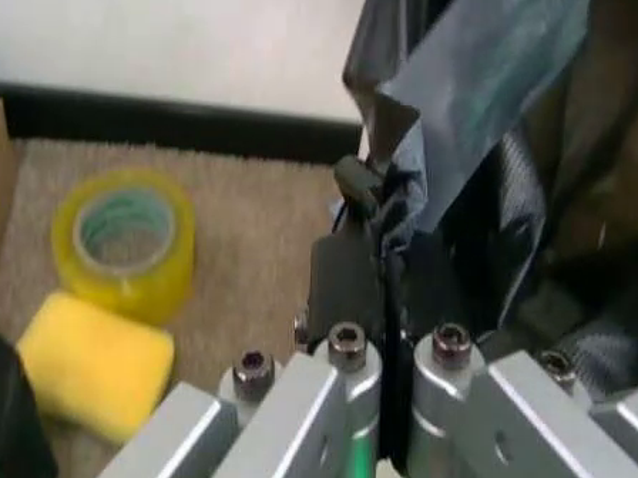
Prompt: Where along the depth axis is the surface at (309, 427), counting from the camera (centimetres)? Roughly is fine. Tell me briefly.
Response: The depth of the surface at (309, 427) is 7cm.

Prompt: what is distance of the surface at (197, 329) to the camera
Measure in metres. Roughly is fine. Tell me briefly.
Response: The range from the camera to the surface at (197, 329) is 0.43m.

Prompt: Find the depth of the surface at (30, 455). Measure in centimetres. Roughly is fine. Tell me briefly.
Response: The distance from the camera to the surface at (30, 455) is 29cm.

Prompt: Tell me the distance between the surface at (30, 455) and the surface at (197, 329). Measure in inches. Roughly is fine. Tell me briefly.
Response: distance from the surface at (30, 455) to the surface at (197, 329) is roughly 6in

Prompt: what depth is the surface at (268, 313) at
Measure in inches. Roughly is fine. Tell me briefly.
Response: Seen from the camera, the surface at (268, 313) lies at a depth of 18in.

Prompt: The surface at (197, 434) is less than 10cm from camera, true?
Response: Yes

